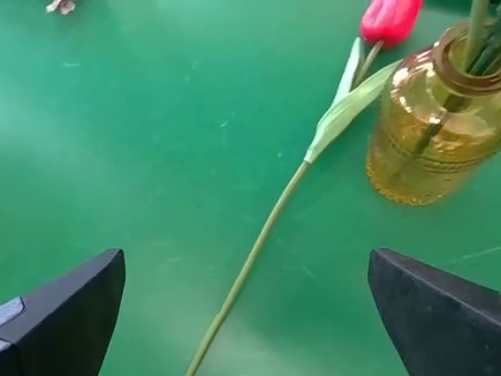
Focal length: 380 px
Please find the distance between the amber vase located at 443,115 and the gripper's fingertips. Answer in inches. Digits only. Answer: 4.8
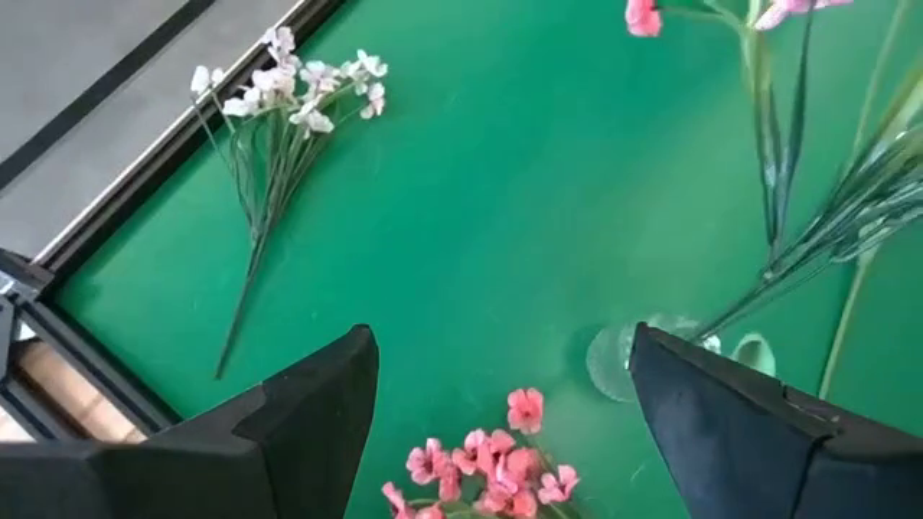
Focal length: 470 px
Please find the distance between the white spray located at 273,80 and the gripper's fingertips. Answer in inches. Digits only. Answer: 15.7
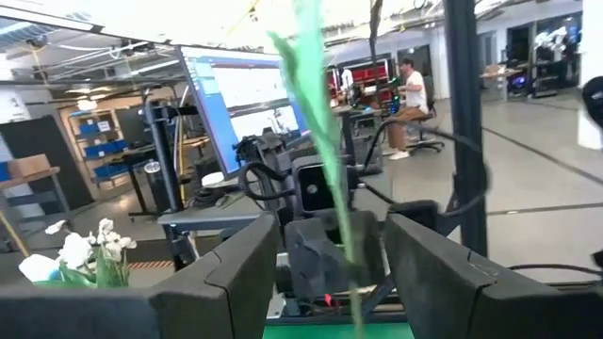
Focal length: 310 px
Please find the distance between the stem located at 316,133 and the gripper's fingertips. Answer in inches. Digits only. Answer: 2.5
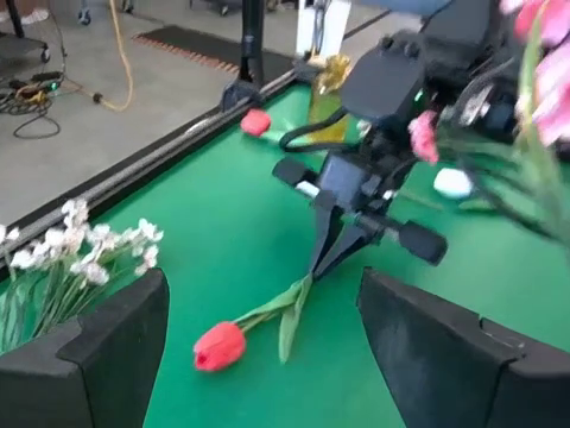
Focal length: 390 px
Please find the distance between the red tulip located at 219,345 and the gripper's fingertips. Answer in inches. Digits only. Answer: 9.4
